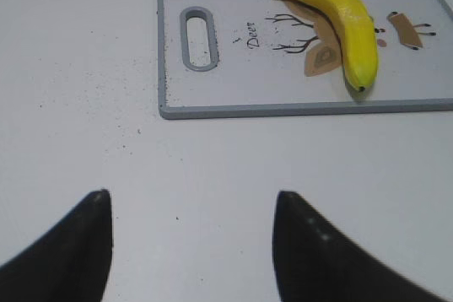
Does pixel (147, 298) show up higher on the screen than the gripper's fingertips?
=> no
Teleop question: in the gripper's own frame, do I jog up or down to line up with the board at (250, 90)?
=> down
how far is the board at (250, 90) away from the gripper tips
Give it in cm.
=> 32.7
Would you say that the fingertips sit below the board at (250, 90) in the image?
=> yes
